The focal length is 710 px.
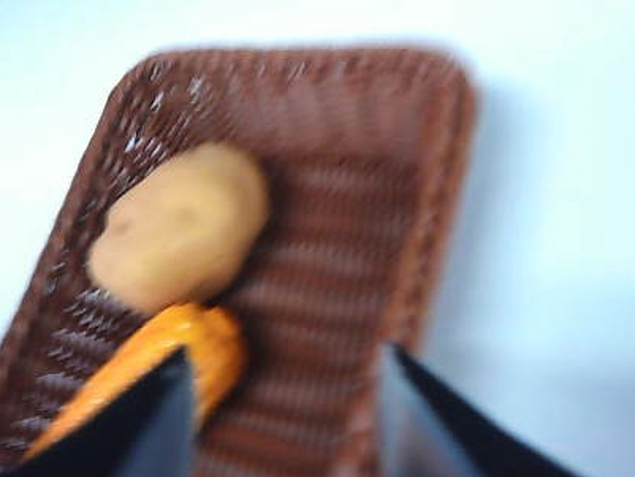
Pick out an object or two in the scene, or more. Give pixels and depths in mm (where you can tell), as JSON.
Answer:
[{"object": "white worktop", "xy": [624, 84], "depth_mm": 353}, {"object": "corn", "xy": [157, 360]}, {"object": "basket", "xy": [434, 211], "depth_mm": 284}, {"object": "potato", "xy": [178, 228], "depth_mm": 311}]

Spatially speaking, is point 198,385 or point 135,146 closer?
point 198,385

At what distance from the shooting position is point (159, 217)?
313 mm

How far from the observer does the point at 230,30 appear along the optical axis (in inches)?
17.97

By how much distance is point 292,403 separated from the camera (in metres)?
0.324

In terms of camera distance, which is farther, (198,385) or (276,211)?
(276,211)

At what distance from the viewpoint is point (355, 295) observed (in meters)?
0.337

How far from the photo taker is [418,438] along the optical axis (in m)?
0.094

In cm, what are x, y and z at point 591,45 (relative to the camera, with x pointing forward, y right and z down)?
(36.8, 13.9, -9.8)

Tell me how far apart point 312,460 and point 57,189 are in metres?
0.248

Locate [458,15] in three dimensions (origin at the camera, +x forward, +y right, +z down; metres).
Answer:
(0.404, 0.079, -0.126)

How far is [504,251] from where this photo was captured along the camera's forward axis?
1.109ft

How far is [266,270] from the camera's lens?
35.7 cm

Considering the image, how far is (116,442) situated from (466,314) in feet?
0.873

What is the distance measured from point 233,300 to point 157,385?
257mm

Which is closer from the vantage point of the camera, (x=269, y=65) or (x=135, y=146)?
(x=269, y=65)

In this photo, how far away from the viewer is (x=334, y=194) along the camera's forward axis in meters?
0.362

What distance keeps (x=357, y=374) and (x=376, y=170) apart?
0.104 metres
